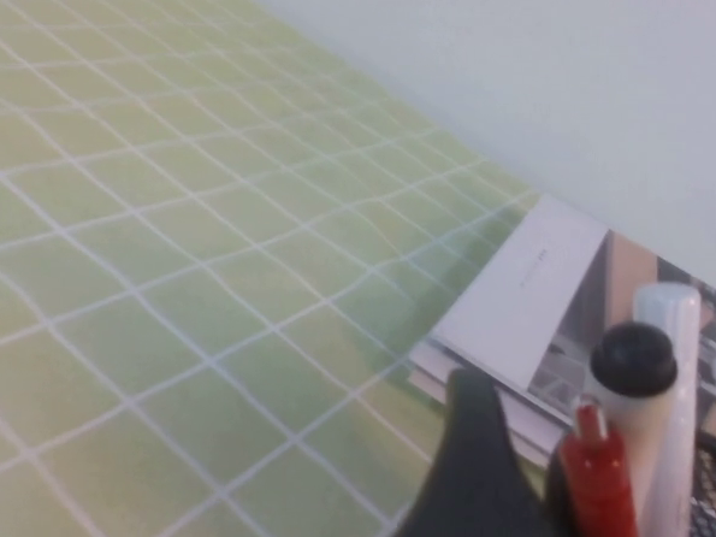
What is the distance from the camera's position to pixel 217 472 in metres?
0.251

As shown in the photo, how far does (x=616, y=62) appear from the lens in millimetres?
517

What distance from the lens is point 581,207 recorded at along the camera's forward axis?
565 millimetres

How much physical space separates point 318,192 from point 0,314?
20.8cm

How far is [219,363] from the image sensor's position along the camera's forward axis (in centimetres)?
29.3

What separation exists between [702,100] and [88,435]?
437mm

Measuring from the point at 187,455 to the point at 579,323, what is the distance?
0.687 ft

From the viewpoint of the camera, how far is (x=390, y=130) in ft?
1.824

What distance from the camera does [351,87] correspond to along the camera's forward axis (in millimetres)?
599

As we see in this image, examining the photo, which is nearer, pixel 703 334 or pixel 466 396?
pixel 466 396

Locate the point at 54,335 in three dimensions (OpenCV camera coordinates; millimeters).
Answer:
(-114, 25, 274)

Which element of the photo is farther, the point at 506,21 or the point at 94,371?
the point at 506,21

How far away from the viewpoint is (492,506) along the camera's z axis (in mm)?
73

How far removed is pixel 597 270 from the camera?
0.420 m

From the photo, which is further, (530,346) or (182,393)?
(530,346)

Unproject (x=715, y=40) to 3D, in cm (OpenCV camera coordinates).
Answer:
(22.8, -14.6, 47.5)

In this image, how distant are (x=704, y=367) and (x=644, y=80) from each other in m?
0.225

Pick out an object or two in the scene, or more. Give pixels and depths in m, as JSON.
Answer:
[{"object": "black cap", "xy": [632, 375], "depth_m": 0.138}, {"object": "red pen", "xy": [602, 499], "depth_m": 0.141}]
